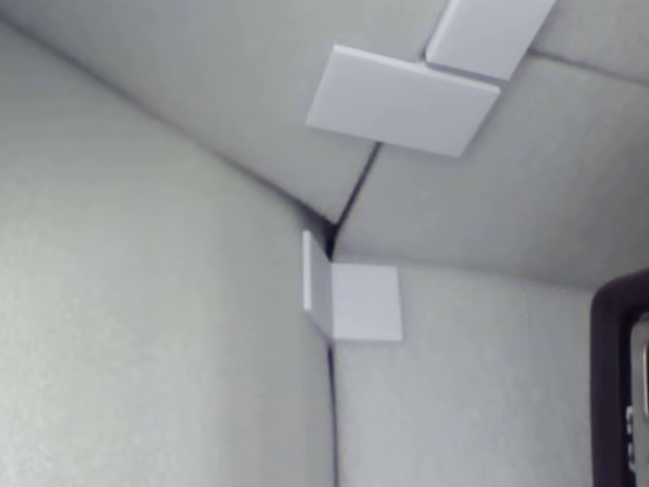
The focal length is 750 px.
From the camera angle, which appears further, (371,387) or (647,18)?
(371,387)

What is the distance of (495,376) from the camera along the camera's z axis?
61.6 centimetres

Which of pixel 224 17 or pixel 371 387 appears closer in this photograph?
pixel 224 17

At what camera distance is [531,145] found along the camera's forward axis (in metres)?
0.539

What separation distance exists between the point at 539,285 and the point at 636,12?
0.956 ft

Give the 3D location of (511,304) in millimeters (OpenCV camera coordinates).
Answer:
(165, 54, 655)

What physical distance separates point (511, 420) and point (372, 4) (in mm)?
348

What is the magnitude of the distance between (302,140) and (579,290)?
318mm

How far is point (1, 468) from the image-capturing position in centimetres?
29.8

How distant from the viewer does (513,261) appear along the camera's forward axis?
65.6cm

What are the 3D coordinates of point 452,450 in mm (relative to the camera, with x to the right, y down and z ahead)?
(98, 160, 574)

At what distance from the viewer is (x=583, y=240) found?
632 mm

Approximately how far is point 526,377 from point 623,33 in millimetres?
298

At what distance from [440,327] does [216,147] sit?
0.238 m

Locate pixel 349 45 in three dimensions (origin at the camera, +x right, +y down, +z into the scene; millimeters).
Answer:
(15, -121, 461)

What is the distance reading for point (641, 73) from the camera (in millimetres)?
484

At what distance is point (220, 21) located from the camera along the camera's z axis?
1.468 ft

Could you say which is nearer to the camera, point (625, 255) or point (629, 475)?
point (629, 475)

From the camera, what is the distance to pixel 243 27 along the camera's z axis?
1.479ft

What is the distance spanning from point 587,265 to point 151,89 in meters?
0.404

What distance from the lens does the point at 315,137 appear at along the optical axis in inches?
20.83
